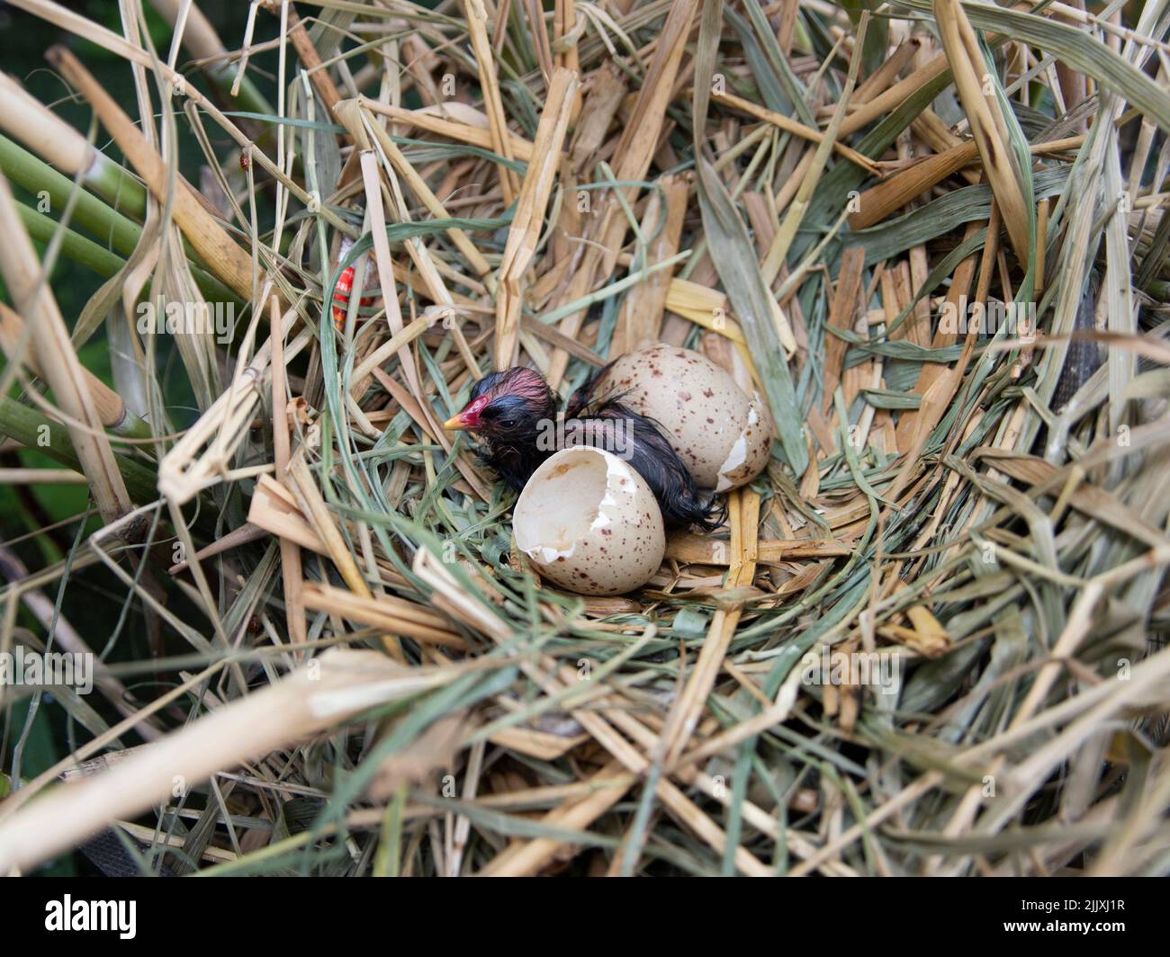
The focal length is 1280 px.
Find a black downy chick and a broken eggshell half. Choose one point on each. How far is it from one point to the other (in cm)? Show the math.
Black downy chick: at (533, 424), depth ≈ 29.2 cm
Broken eggshell half: at (589, 523), depth ≈ 27.0 cm
Gap across the image ≈ 2.5 cm
Depth gap = 29.2 - 27.0 = 2.2 cm
Straight-line distance = √(gap across the image² + depth gap²) = √(2.5² + 2.2²) = 3.3 cm
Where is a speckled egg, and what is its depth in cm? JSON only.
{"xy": [697, 413], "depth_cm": 28.9}
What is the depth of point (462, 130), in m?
0.31
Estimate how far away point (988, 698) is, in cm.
22.4
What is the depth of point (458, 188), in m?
0.31
